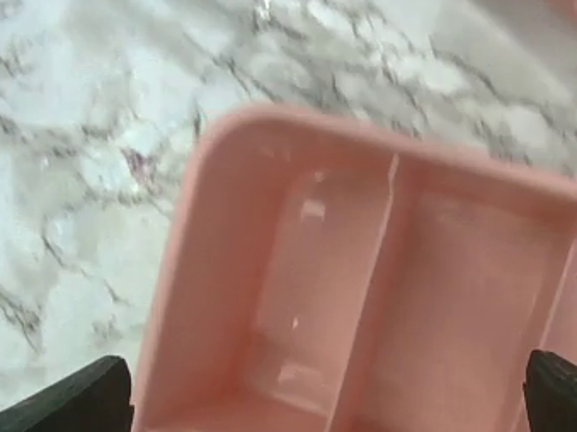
> please estimate depth for the spot at <320, 39>
29.6 centimetres
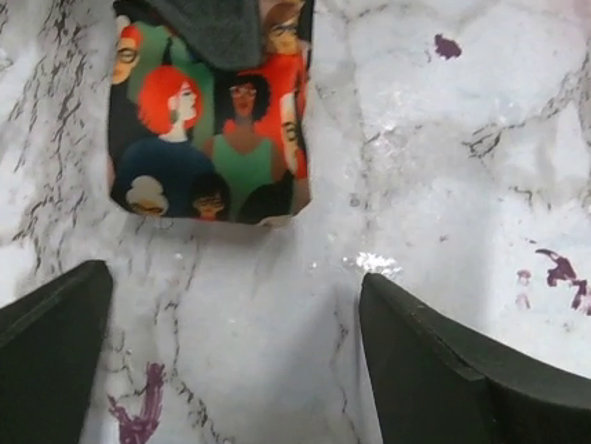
> please estimate depth for the spot at <4, 272>
14.6 centimetres
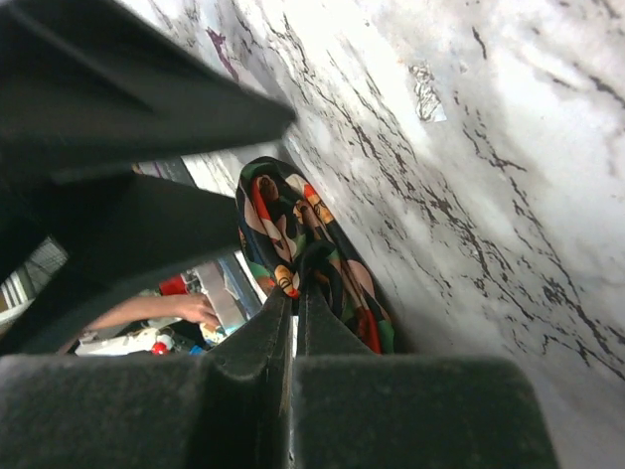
> please estimate depth for the spot at <547, 209>
6.2 centimetres
